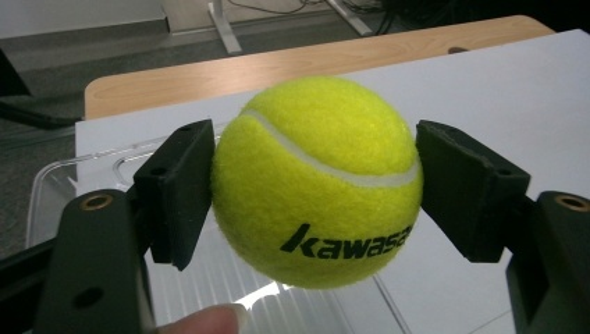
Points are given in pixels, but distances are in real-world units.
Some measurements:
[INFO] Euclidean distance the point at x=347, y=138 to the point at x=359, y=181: 1 centimeter
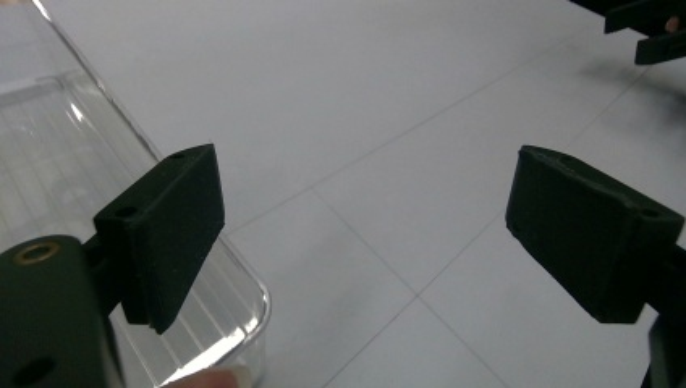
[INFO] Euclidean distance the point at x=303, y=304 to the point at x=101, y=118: 18 centimeters
